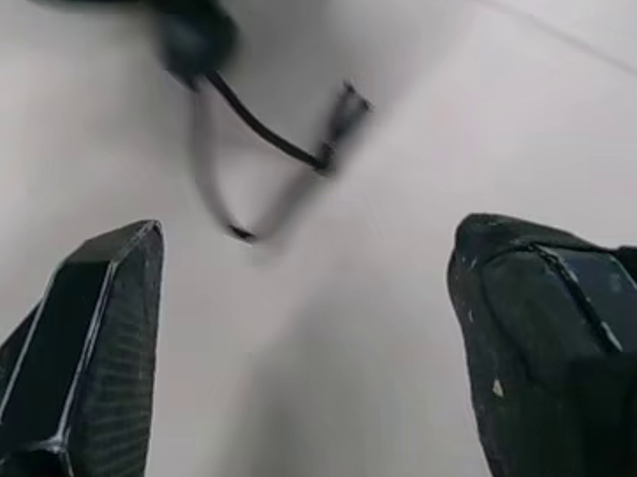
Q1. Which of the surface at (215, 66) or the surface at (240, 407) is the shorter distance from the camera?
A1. The surface at (240, 407).

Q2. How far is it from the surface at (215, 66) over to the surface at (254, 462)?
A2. Roughly 3.0 in.

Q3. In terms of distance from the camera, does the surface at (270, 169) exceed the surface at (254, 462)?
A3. Yep.

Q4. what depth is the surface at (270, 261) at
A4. Roughly 5.5 in.

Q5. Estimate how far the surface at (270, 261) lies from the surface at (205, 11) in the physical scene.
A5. Roughly 2.0 in.

